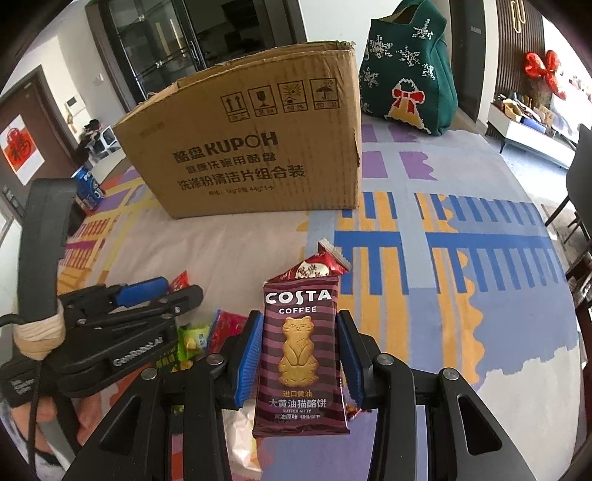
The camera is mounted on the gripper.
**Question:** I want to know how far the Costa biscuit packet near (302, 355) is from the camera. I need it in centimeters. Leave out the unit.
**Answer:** 10

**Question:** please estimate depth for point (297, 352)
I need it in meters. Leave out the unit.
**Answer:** 0.10

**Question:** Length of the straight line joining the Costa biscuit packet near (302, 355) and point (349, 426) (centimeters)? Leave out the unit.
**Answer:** 7

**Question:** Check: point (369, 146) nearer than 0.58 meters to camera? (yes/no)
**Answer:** yes

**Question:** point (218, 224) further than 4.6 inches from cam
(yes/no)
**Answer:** yes

